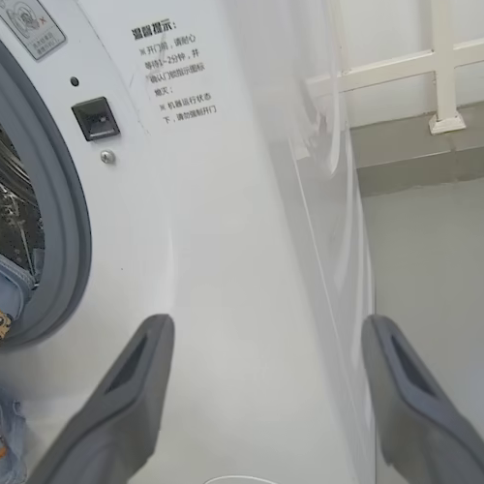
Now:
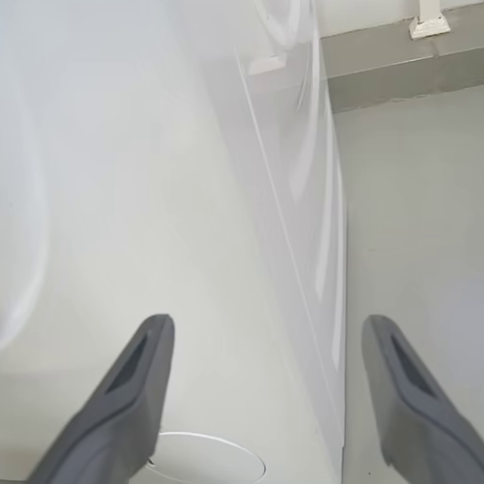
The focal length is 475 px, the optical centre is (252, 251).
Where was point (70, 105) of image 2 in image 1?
[203, 247]
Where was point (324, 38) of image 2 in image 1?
[354, 131]
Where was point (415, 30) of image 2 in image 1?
[434, 126]
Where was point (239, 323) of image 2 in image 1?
[299, 389]
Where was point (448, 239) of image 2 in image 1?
[466, 317]
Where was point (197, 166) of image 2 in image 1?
[281, 285]
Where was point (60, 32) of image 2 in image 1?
[205, 209]
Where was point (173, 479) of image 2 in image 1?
out of view
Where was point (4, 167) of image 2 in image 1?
[142, 276]
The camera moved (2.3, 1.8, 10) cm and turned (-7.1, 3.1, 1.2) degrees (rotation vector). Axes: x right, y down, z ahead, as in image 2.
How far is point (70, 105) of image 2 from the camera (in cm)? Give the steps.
Match in image 1: (203, 247)
Lens distortion: small
With the camera's turn undone = (203, 247) rotated by (7.1, -3.1, -1.2) degrees = (176, 189)
Shift in x = 176 - 70 = 106 px
Pixels from centre = 176 - 252 = -76 px
Depth = (focal length * move right - pixels from centre * move ahead) / shift = (475 * 2.3 - (-76) * 10) / 106 = (1092.5 - (-760)) / 106 = 1852.5 / 106 = 17.5 cm
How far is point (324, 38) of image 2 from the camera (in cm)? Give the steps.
Match in image 1: (354, 131)
Lens distortion: small
With the camera's turn undone = (354, 131) rotated by (7.1, -3.1, -1.2) degrees = (328, 66)
Shift in y = 66 - 38 = 28 px
Pixels from centre = 66 - 251 = -185 px
Depth = (focal length * move down - pixels from centre * move ahead) / shift = (475 * 1.8 - (-185) * 10) / 28 = (855 - (-1850)) / 28 = 2705 / 28 = 96.6 cm
